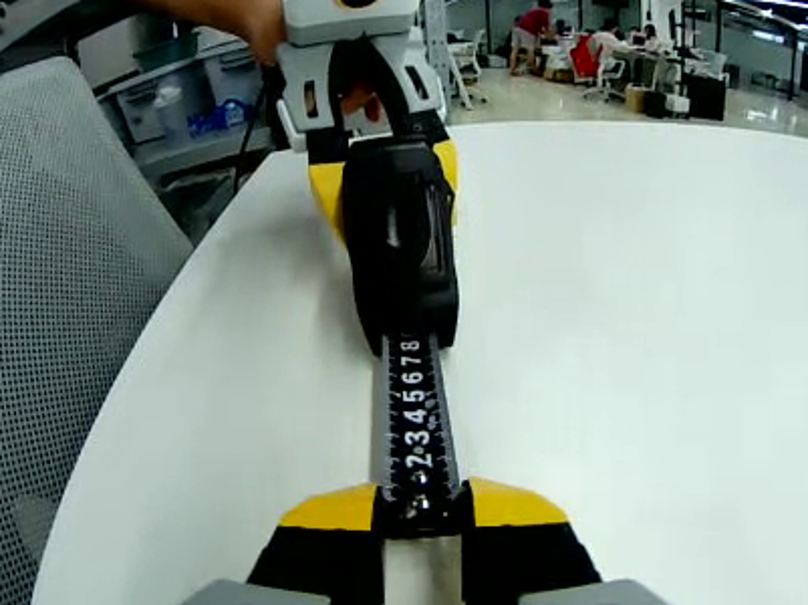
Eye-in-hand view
the blade measured width (meters): 0.022
